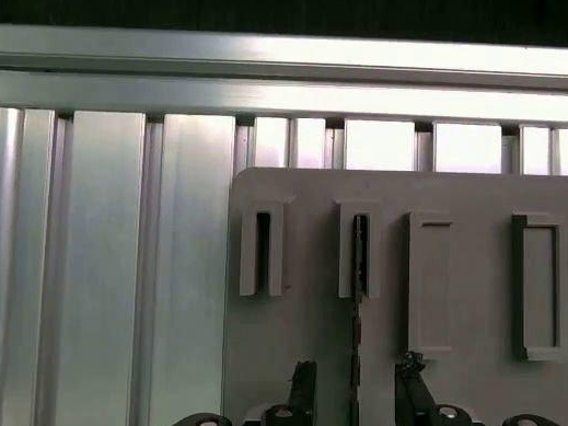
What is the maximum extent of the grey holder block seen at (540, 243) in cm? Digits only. 5.8
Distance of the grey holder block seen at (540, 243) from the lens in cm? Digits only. 17.5
